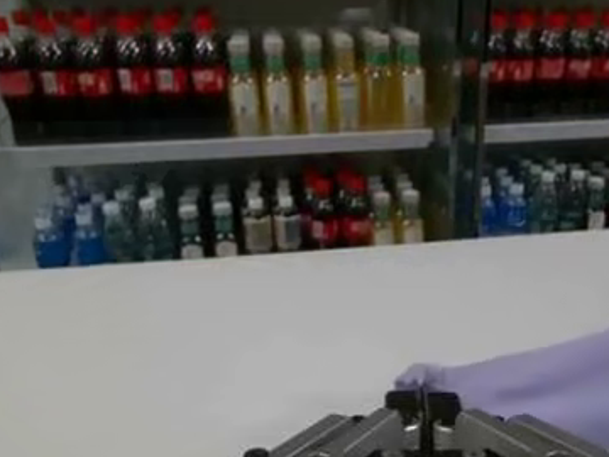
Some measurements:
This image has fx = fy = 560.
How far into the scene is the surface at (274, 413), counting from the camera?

Around 29.2 centimetres.

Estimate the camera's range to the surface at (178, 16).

Around 120.5 centimetres.

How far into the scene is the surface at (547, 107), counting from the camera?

Around 127.8 centimetres.

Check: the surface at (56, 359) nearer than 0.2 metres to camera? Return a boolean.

False

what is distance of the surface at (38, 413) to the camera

Around 30.8 centimetres.

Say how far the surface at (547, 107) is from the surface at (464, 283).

Around 104.0 centimetres.

